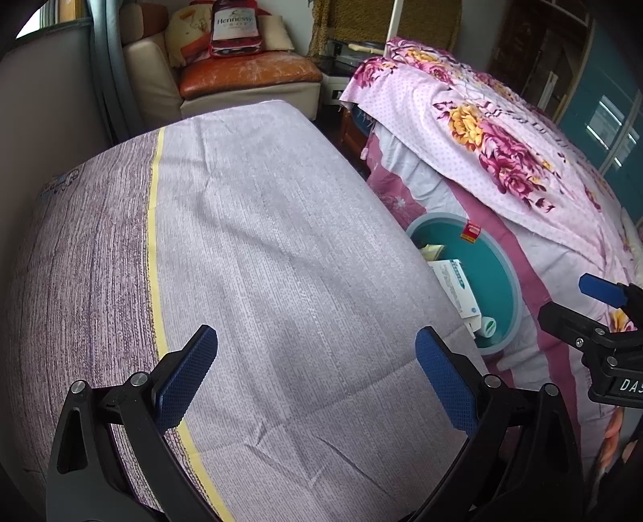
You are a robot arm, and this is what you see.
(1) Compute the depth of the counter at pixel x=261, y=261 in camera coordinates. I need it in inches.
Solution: about 8.4 in
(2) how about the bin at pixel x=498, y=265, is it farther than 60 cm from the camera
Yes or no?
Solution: no
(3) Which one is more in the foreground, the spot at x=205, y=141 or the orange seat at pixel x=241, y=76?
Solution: the spot at x=205, y=141
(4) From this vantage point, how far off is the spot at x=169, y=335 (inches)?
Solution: about 6.7 in
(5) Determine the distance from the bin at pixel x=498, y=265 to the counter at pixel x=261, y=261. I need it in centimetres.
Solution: about 38.9 cm
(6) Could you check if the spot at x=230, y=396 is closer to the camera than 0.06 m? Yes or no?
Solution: no
